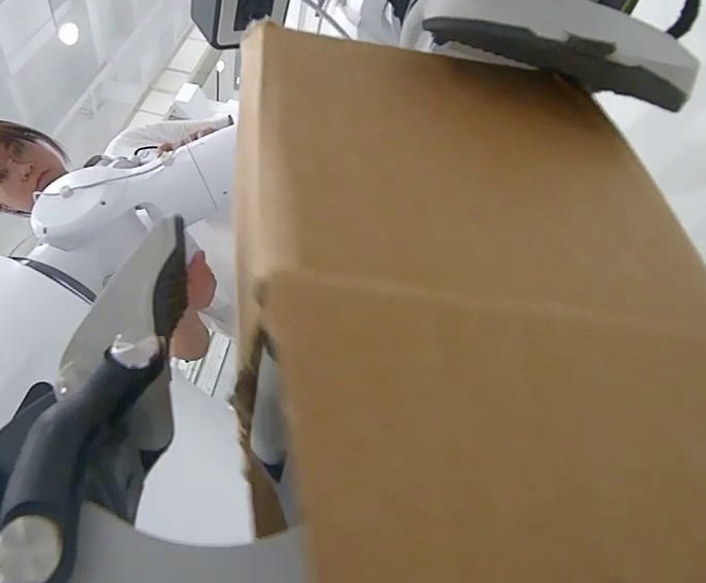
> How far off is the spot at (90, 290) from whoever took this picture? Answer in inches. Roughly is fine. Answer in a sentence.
In camera coordinates, the spot at (90, 290) has a depth of 18 inches.
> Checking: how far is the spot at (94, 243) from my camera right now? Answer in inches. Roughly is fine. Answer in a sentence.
Looking through the camera, the spot at (94, 243) is about 19 inches away.
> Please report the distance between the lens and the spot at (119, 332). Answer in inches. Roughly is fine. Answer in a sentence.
The spot at (119, 332) is at a depth of 3 inches.
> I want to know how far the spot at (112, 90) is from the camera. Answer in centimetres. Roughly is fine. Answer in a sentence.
Along the camera's viewing axis, the spot at (112, 90) is 473 centimetres out.
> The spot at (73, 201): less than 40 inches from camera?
Yes.
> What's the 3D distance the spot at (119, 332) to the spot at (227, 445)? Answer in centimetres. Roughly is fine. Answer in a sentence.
The spot at (227, 445) lies at a distance from the spot at (119, 332) of about 38 centimetres.
